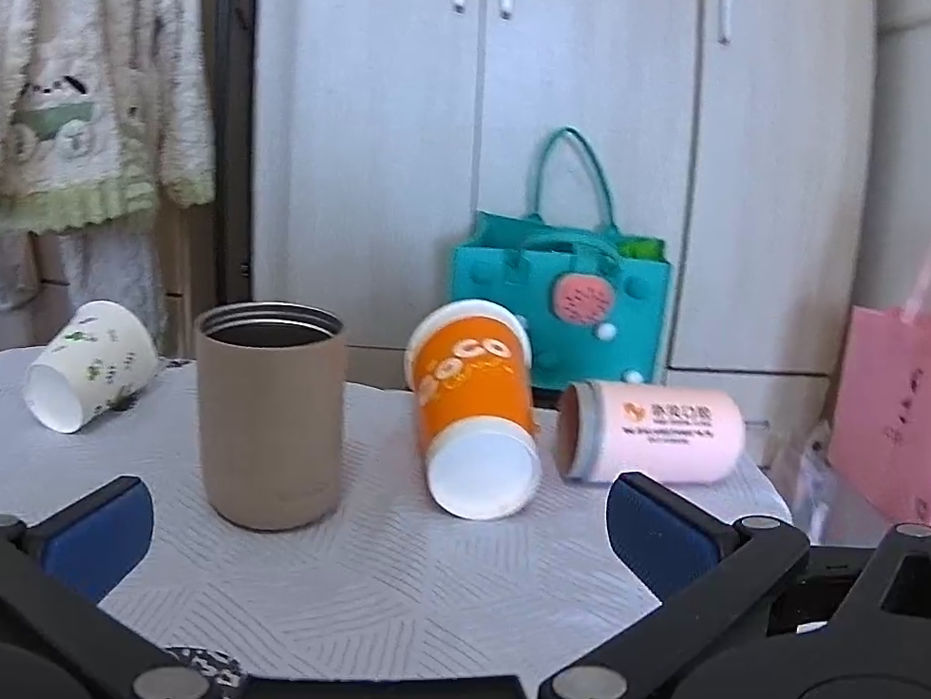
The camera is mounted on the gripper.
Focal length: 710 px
### Scanning the image from left to right, is the white leaf-print paper cup at pixel 92,365 passed before the orange paper cup at pixel 477,411?
yes

### If the robot finishes with the tan cup at pixel 273,416 and moves on to the white leaf-print paper cup at pixel 92,365, is its sideways motion in the image to the right or left?
left

### If a box is put right beside the tan cup at pixel 273,416 on its right-hand side in the picture, is it horizontally closer to the pink cup at pixel 655,432 than the tan cup at pixel 273,416 is?
yes

### If you're looking at the orange paper cup at pixel 477,411 in the image and want to look at the pink cup at pixel 655,432 next, which way do you shift your gaze, right or left?
right

